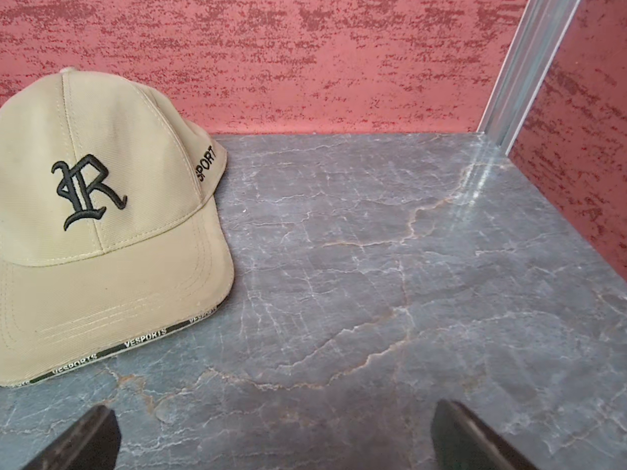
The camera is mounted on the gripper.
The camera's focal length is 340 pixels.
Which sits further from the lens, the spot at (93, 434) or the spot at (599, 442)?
the spot at (599, 442)
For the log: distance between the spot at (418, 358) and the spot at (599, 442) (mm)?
92 mm
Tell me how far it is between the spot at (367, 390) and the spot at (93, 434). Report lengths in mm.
157 mm
